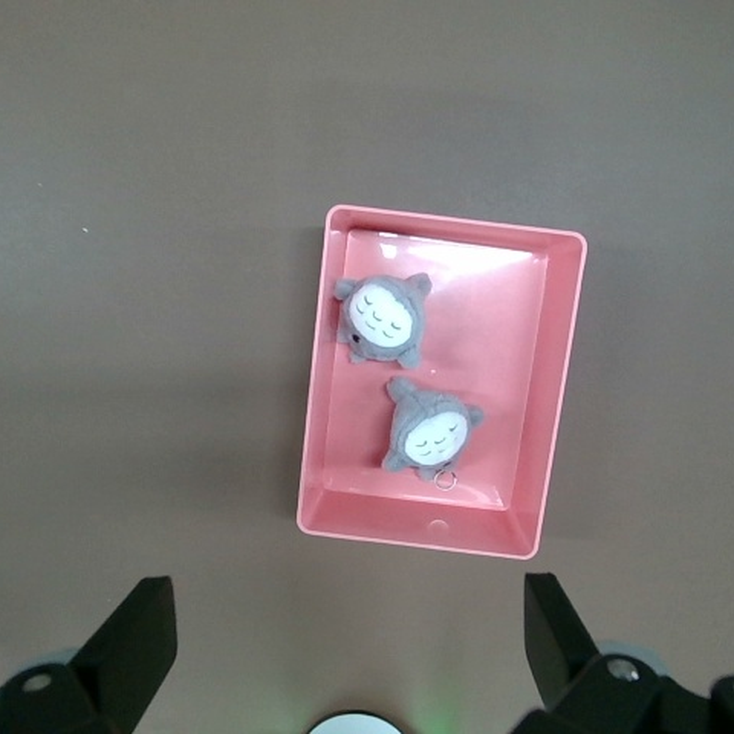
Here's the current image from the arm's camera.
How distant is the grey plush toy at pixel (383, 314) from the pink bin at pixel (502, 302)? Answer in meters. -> ~0.147 m.
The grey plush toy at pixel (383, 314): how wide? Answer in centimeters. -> ~8.6 cm.
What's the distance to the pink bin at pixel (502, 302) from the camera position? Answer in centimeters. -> ~64.7 cm.
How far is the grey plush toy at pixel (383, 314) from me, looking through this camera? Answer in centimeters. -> ~58.0 cm.
